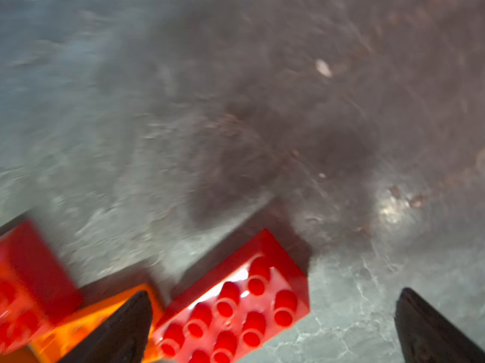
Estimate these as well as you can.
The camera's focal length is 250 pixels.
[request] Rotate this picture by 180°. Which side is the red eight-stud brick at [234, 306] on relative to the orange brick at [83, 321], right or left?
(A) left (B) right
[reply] (A) left
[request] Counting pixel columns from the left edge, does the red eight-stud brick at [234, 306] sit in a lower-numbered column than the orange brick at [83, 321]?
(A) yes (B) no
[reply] (B) no
